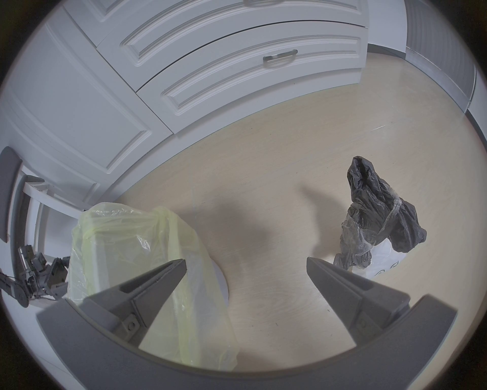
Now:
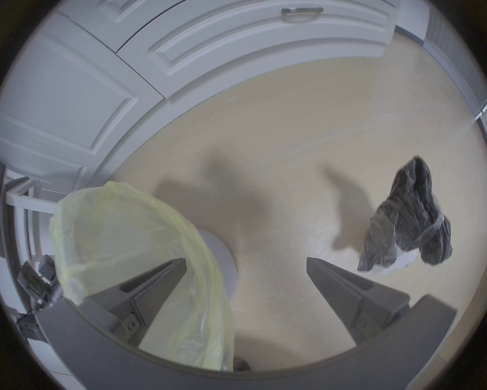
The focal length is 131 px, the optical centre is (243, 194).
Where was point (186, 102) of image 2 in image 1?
[190, 138]
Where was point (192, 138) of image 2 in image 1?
[194, 167]
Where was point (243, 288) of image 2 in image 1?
[232, 298]
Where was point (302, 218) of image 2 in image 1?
[283, 230]
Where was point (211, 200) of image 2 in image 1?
[207, 218]
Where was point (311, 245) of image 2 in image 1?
[293, 254]
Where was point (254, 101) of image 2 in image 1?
[244, 137]
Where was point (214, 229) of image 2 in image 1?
[208, 242]
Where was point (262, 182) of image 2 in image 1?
[249, 201]
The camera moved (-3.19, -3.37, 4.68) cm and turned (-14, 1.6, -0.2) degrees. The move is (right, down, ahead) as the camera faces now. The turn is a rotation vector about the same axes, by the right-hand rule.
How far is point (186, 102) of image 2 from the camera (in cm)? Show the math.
In image 1: (190, 138)
Lens distortion: too large to triangulate
Estimated depth ≈ 32.0 cm
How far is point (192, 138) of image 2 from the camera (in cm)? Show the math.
In image 1: (194, 167)
Lens distortion: too large to triangulate
Estimated depth ≈ 32.5 cm
